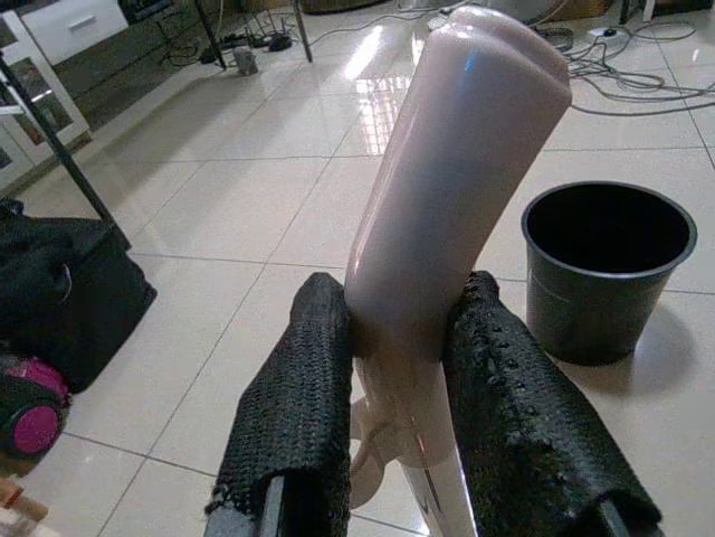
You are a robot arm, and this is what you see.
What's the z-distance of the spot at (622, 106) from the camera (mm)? approx. 1363 mm
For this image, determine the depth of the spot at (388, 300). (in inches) approx. 3.3 in
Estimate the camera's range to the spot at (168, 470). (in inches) approx. 32.1 in
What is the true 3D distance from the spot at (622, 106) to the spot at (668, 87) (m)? approx. 0.163 m
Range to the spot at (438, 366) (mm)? approx. 95 mm
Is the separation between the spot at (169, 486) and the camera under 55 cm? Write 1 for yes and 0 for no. 0
